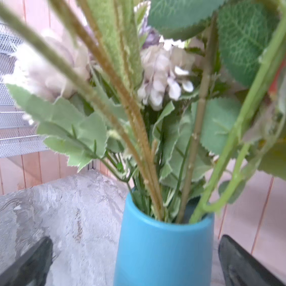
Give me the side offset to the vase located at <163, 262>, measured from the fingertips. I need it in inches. right by 0.8 inches
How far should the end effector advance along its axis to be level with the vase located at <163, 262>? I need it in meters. about 0.006 meters
